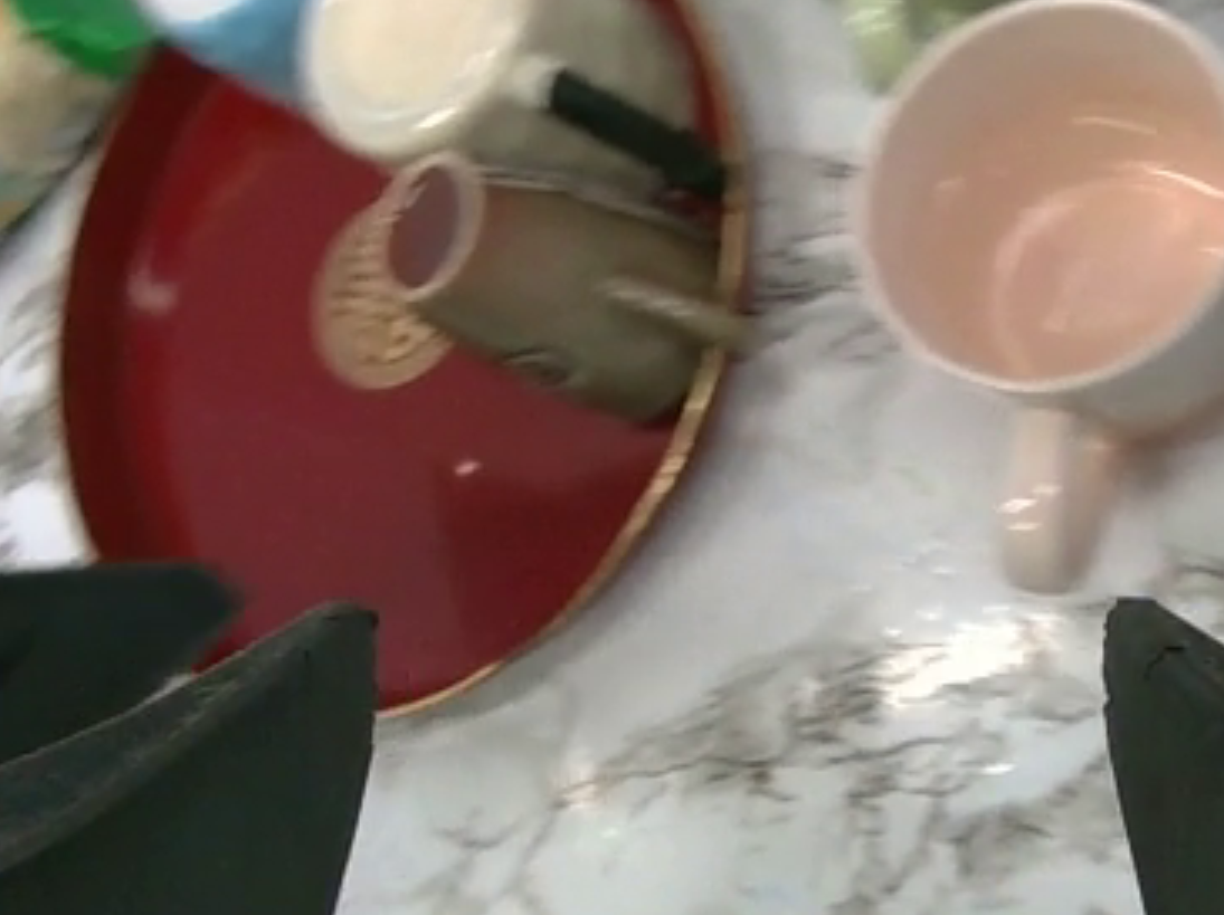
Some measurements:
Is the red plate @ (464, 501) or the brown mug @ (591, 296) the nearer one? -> The brown mug.
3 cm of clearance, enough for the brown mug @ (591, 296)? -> Nope.
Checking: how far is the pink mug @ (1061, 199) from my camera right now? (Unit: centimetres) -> 36.2 cm.
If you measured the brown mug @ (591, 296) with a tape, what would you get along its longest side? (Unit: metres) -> 0.098 m.
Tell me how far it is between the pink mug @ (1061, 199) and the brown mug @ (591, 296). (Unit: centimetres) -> 13.1 cm.
